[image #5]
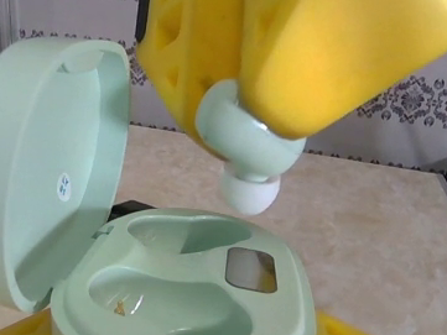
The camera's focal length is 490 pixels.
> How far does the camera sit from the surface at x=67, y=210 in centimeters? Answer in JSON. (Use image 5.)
{"answer_cm": 9.1}
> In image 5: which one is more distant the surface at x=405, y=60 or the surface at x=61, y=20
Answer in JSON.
{"answer": "surface at x=61, y=20"}
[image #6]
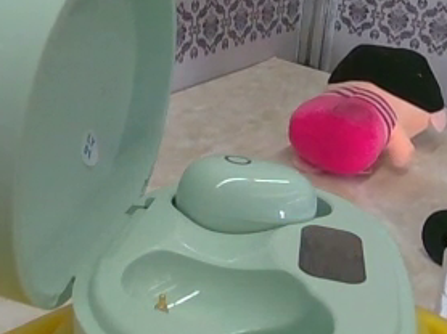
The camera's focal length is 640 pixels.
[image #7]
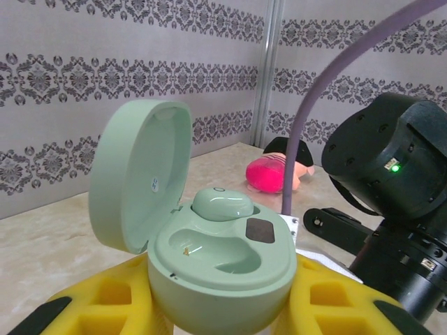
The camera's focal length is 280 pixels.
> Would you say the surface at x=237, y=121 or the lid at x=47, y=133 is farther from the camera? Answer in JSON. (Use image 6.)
{"answer": "surface at x=237, y=121"}
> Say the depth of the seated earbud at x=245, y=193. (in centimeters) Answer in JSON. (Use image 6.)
{"answer_cm": 9.0}
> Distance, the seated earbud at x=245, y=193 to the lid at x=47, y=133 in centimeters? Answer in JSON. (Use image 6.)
{"answer_cm": 2.9}
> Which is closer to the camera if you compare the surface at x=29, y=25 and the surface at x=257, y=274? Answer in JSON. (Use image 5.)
{"answer": "surface at x=257, y=274"}
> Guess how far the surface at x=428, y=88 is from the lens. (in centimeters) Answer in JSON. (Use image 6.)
{"answer_cm": 61.1}
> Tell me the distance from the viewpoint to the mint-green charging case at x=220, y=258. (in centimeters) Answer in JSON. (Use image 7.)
{"answer_cm": 7.4}
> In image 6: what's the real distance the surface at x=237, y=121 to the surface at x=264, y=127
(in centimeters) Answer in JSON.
{"answer_cm": 3.1}
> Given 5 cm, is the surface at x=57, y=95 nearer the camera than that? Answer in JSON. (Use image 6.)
{"answer": false}
